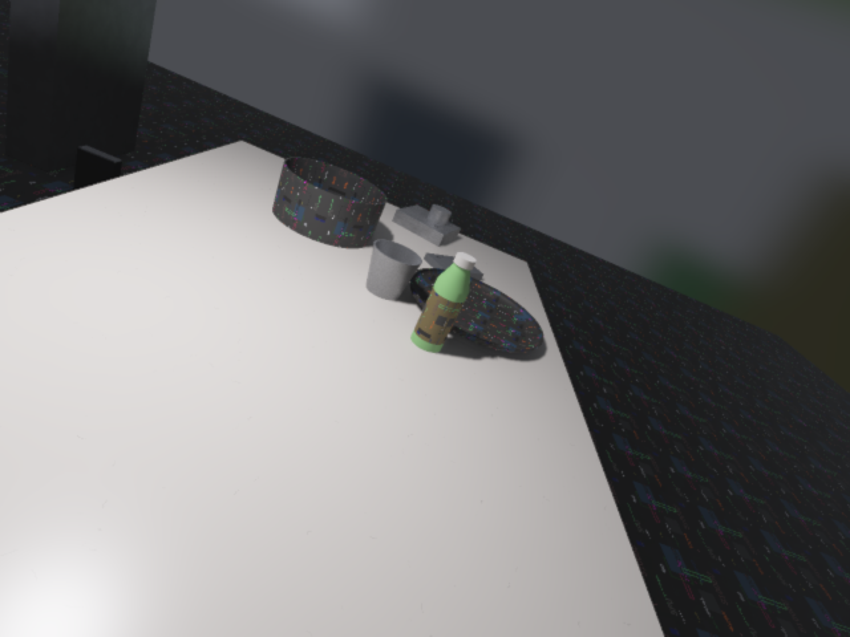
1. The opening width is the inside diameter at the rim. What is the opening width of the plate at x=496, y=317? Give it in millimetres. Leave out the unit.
264
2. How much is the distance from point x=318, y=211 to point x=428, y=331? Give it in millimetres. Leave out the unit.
345
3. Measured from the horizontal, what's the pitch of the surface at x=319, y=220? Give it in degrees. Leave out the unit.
88
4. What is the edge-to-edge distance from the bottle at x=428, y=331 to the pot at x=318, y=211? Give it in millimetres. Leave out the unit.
278
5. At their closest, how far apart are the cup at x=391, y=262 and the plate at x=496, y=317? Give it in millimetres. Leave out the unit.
12
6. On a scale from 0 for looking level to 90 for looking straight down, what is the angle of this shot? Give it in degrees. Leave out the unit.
25
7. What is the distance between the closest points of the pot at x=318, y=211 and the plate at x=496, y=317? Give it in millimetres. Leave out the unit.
128
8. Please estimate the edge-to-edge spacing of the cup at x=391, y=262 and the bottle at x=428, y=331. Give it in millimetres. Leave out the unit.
82
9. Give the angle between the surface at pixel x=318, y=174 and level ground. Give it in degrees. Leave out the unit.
89
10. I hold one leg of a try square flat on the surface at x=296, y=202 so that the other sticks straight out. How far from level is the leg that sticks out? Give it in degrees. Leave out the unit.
1
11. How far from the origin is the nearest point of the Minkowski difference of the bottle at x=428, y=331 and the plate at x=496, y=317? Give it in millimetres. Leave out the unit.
32
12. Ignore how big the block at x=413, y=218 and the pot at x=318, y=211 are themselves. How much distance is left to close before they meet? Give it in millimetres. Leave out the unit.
146
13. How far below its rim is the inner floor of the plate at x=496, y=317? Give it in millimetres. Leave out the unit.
19
